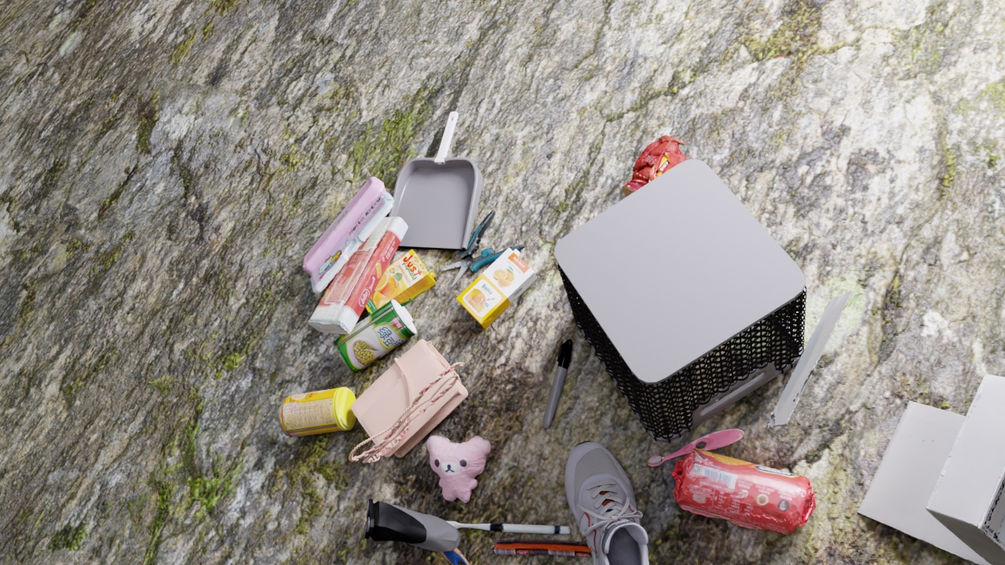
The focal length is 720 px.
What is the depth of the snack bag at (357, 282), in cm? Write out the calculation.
Edges: (391, 216), (326, 333)
Real size parallel to the image plane ≈ 21.9 cm
Size in pixels = √((391 - 326)² + (333 - 216)²) = 134 px
Depth = focal length · real size / size in pixels = 720 · 21.9 / 134 = 117.7 cm
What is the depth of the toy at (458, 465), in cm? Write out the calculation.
Edges: (445, 437), (445, 500)
Real size parallel to the image plane ≈ 9.1 cm
Size in pixels = 500 - 437 = 63 px
Depth = focal length · real size / size in pixels = 720 · 9.1 / 63 = 104.0 cm
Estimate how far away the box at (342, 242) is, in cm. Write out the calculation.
Edges: (385, 188), (310, 277)
Real size parallel to the image plane ≈ 19.5 cm
Size in pixels = √((385 - 310)² + (277 - 188)²) = 116 px
Depth = focal length · real size / size in pixels = 720 · 19.5 / 116 = 121.0 cm
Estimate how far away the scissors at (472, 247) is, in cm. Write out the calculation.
Edges: (493, 210), (441, 271)
Real size parallel to the image plane ≈ 13.3 cm
Size in pixels = √((493 - 441)² + (271 - 210)²) = 80 px
Depth = focal length · real size / size in pixels = 720 · 13.3 / 80 = 119.7 cm
